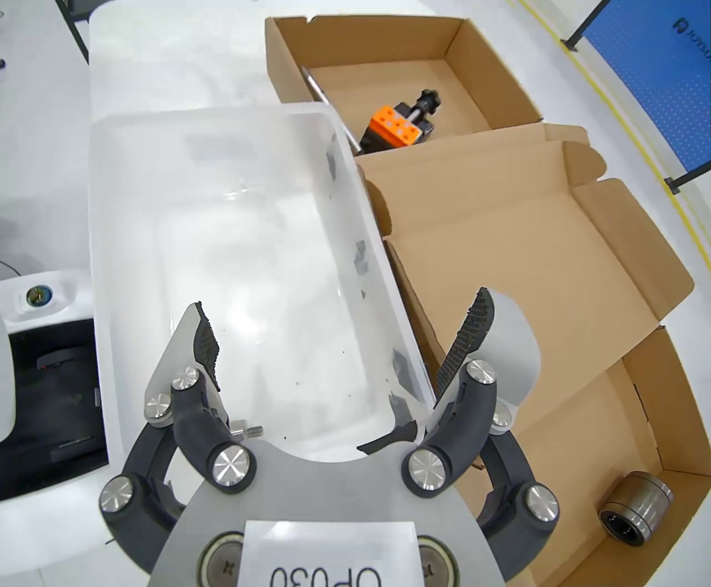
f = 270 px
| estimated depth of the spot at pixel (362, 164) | 258 mm. |
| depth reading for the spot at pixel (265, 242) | 287 mm. |
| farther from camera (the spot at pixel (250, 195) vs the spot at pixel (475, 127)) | The spot at pixel (475, 127). |
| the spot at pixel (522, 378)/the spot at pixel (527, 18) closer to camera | The spot at pixel (522, 378). |
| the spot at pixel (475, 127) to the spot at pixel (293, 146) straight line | 311 mm. |
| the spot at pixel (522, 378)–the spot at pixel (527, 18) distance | 3206 mm. |
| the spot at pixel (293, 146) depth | 264 mm. |
